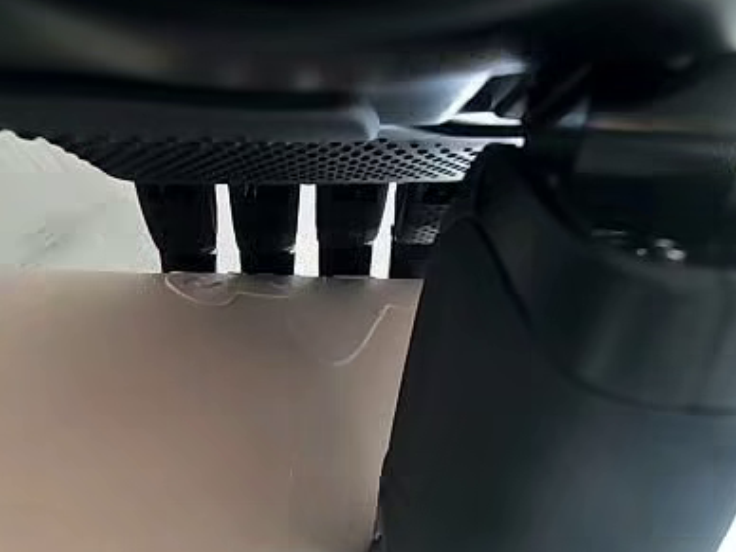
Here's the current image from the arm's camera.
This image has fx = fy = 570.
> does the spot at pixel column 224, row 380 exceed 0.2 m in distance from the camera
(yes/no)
no
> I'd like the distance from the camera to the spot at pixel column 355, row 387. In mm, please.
118 mm
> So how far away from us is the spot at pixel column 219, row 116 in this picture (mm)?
64 mm
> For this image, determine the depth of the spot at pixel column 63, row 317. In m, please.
0.106 m
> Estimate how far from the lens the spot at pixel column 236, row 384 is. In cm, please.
11.3 cm
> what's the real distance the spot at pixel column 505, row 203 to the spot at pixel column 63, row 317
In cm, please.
8.5 cm
